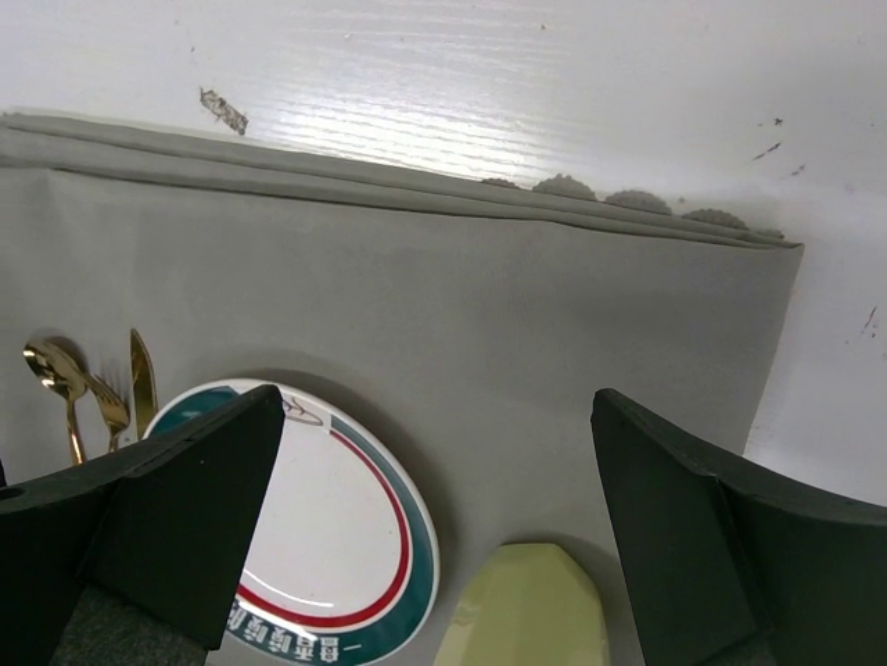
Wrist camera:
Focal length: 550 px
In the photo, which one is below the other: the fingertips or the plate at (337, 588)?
The plate at (337, 588)

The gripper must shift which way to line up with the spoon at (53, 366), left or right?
Left

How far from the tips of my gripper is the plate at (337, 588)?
25 cm

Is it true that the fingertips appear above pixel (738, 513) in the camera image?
Yes

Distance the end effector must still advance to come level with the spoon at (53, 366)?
12 cm

